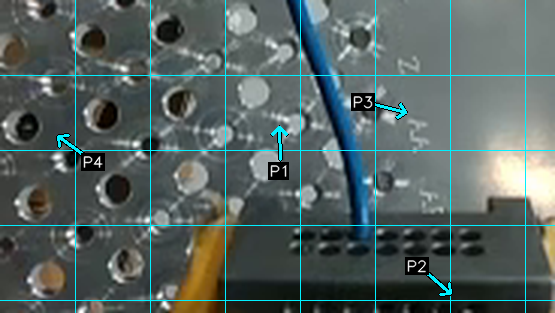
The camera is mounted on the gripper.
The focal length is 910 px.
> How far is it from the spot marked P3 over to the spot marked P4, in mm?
The Euclidean distance from the spot marked P3 to the spot marked P4 measures 91 millimetres.
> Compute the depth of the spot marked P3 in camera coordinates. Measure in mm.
The spot marked P3 lies at roughly 245 millimetres from the camera.
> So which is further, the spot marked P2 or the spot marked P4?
When the spot marked P2 and the spot marked P4 are compared by camera distance, the farther is the spot marked P4.
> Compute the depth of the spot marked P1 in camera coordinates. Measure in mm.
Relative to the camera, the spot marked P1 sits at a depth of 244 millimetres.
